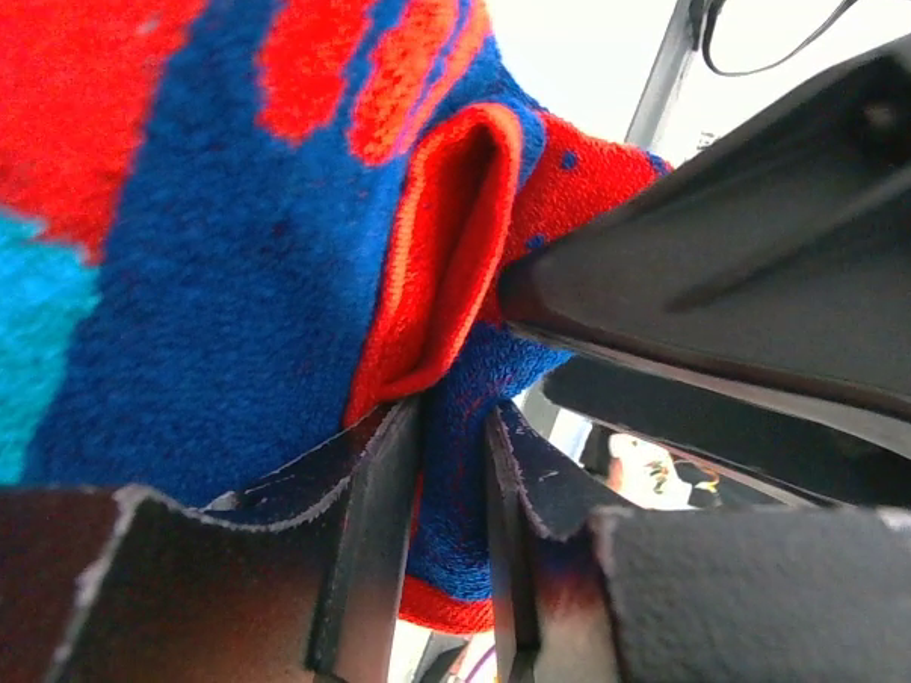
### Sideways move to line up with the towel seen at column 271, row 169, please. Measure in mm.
left by 21 mm

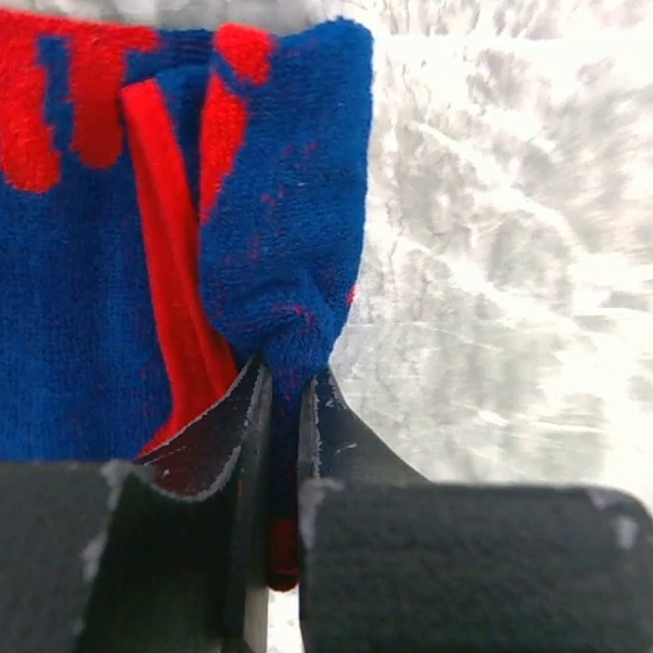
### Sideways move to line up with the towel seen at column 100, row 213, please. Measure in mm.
left by 43 mm

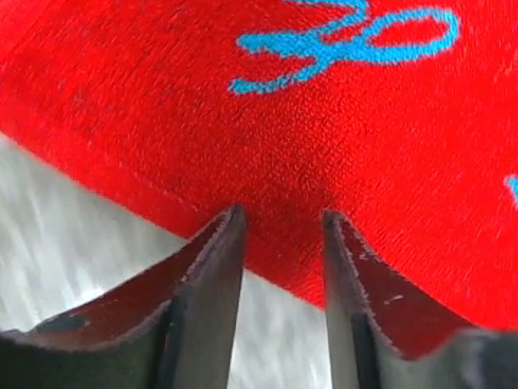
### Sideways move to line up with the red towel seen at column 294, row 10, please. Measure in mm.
right by 3 mm

